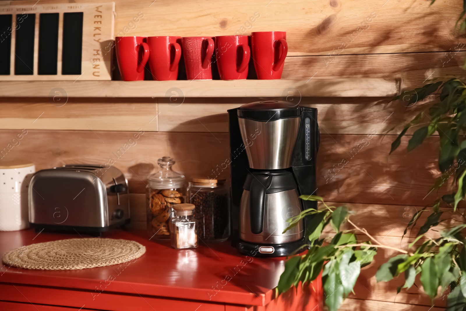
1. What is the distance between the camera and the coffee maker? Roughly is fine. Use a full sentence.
Measured from the camera, the coffee maker is 1.4m away.
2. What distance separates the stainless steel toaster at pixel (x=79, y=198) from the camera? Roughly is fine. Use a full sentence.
The stainless steel toaster at pixel (x=79, y=198) lies at roughly 1.6m from the camera.
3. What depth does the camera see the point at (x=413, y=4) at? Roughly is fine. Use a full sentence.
In camera coordinates, the point at (x=413, y=4) has a depth of 1.5m.
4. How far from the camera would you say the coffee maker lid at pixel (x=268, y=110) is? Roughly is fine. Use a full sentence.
In this image, the depth of the coffee maker lid at pixel (x=268, y=110) is roughly 1.4m.
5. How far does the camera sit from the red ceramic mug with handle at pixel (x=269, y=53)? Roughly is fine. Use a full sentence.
Looking through the camera, the red ceramic mug with handle at pixel (x=269, y=53) is about 1.5m away.
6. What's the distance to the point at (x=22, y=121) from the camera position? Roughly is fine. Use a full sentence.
Along the camera's viewing axis, the point at (x=22, y=121) is 1.8m out.
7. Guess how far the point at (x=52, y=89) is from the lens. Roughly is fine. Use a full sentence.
The camera depth at the point at (x=52, y=89) is 1.7m.
